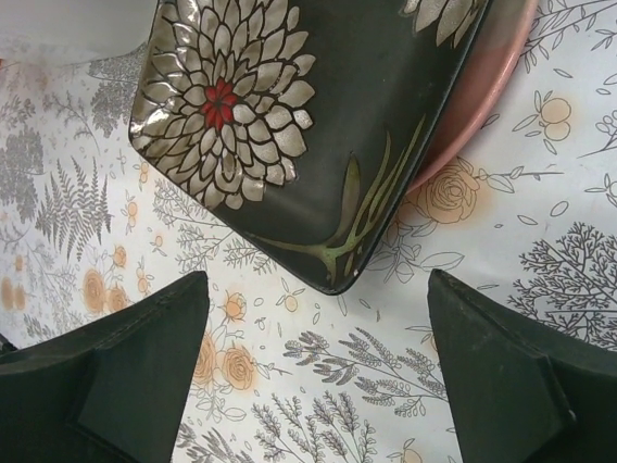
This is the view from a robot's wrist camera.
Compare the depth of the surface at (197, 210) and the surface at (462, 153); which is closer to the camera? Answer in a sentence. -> Looking at the surface at (197, 210) and the surface at (462, 153), the camera sits closer to the surface at (462, 153).
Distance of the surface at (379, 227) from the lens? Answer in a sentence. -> The surface at (379, 227) appears at a camera distance of 16.7 centimeters.
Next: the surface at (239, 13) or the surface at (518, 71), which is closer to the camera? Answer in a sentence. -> Of the surface at (239, 13) and the surface at (518, 71), the shallower in depth is the surface at (518, 71).
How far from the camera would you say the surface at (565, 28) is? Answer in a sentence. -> In camera coordinates, the surface at (565, 28) has a depth of 15.5 centimeters.
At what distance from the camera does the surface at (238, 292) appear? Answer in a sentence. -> Looking through the camera, the surface at (238, 292) is about 27.0 centimeters away.
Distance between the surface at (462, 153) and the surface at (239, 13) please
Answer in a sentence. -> From the surface at (462, 153) to the surface at (239, 13) it is 14.6 centimeters.
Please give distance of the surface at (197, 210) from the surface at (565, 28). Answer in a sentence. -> The actual distance between the surface at (197, 210) and the surface at (565, 28) is close to 22.9 centimeters.
